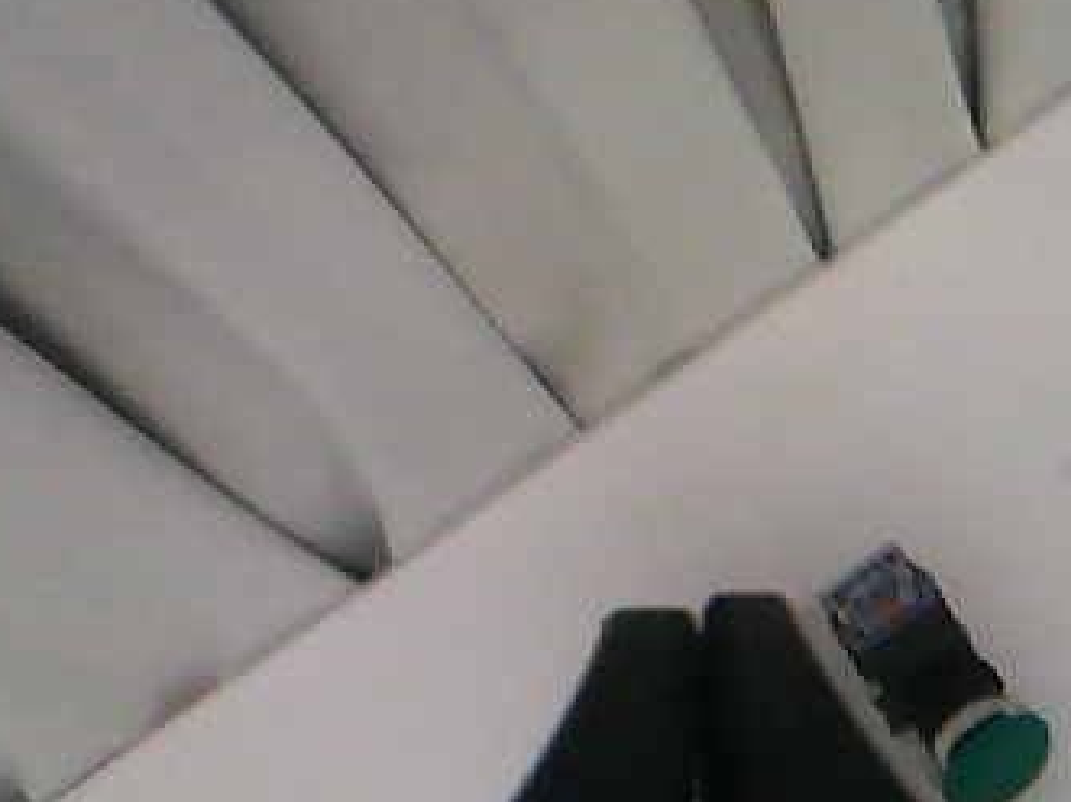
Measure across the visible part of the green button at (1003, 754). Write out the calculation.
Physical size ≈ 3.6 cm
Opposite edges: (946, 798), (1044, 724)
Size in the image = √((1044 - 946)² + (798 - 724)²) = 123 px
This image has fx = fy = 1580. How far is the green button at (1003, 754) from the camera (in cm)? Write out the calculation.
Depth = focal length × physical size / size in the image = 1580 × 3.6 / 123 = 46.2 cm
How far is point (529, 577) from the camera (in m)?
0.573
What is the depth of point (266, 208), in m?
0.445
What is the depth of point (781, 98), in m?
0.542
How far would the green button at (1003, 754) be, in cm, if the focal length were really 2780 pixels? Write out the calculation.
Depth = focal length × physical size / size in the image = 2780 × 3.6 / 123 = 81.4 cm
